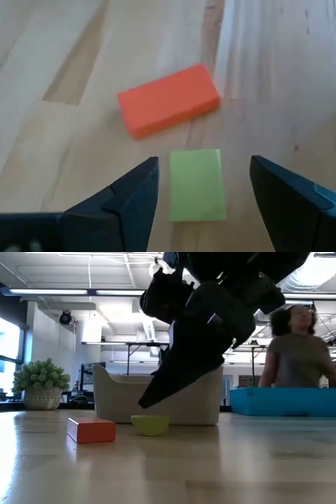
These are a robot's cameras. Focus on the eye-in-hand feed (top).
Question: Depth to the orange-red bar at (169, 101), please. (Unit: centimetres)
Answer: Somewhere near 14.2 centimetres.

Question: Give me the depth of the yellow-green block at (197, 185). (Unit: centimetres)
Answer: Approximately 11.8 centimetres.

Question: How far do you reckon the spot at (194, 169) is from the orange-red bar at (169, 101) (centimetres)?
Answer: Estimated: 4.6 centimetres.

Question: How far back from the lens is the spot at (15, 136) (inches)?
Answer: Depth: 6.7 inches.

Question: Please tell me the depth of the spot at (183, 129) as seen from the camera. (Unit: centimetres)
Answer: I'd estimate 14.8 centimetres.

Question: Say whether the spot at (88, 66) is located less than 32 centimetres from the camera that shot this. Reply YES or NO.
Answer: YES

